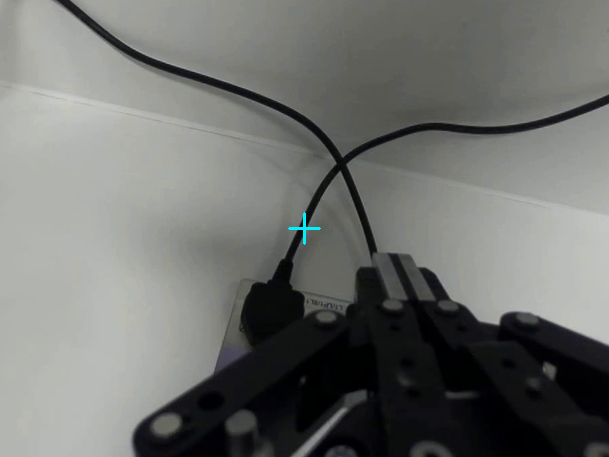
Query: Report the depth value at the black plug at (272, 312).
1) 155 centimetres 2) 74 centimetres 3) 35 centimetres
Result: 3
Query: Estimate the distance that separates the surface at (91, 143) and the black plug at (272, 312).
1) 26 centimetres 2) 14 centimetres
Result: 1
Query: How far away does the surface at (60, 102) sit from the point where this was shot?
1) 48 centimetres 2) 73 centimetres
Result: 1
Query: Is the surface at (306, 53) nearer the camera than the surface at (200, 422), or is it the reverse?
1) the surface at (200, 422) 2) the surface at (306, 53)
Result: 1
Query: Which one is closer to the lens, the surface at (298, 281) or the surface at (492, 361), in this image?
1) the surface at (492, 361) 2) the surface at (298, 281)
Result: 1
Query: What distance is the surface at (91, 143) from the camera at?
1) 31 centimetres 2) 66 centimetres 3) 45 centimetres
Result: 3
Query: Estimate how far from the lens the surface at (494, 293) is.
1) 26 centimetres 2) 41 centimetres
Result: 2
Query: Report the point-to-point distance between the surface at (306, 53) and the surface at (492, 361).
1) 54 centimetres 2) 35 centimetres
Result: 2
